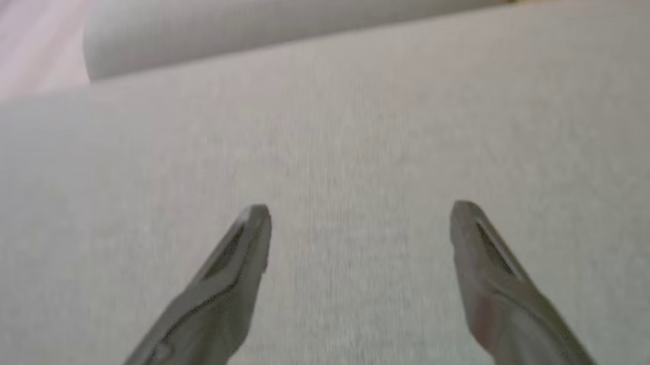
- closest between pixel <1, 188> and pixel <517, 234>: pixel <517, 234>
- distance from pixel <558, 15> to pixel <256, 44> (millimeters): 341
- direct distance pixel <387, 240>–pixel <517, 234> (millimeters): 64
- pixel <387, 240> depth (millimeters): 228
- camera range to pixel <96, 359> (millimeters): 222
